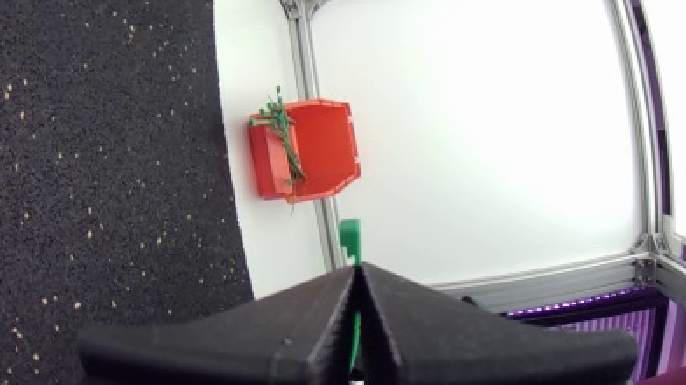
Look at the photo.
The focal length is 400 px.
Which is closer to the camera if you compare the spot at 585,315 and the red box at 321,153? The red box at 321,153
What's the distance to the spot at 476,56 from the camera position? 786 mm
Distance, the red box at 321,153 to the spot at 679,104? 738 mm
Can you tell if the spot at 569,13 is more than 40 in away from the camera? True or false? False
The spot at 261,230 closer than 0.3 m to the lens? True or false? False
